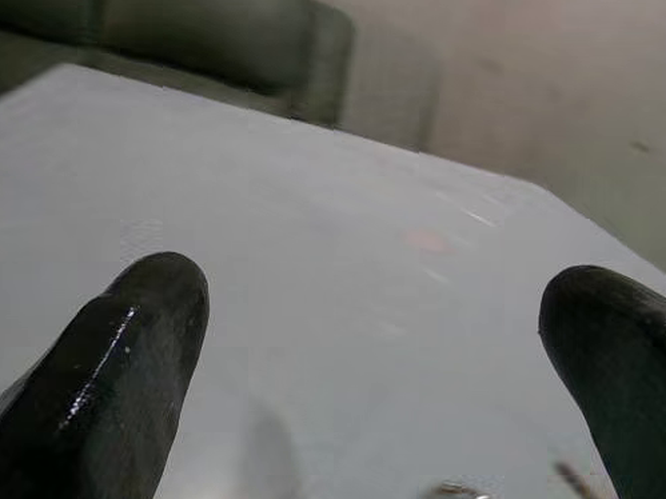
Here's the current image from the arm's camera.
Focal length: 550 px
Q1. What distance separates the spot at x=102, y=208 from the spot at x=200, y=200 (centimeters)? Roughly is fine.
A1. 8

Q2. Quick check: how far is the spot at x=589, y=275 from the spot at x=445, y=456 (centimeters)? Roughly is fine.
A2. 17

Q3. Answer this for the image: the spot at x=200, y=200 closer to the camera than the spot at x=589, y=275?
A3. No

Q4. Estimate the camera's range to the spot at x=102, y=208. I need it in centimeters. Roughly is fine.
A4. 36

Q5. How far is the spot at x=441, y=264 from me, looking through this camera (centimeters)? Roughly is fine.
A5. 46

